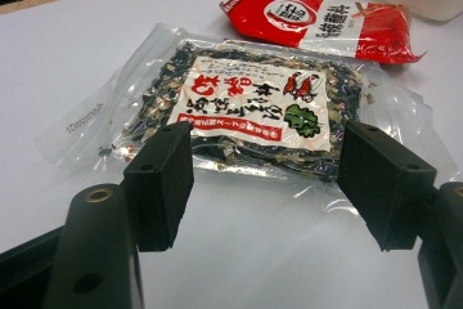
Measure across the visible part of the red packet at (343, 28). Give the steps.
True size ≈ 19.2 cm
Opposite edges: (226, 14), (408, 36)
Apparent size = √((408 - 226)² + (36 - 14)²) = 183 px
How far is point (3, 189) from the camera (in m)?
0.18
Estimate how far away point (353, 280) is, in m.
0.16
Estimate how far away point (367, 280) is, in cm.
15.6
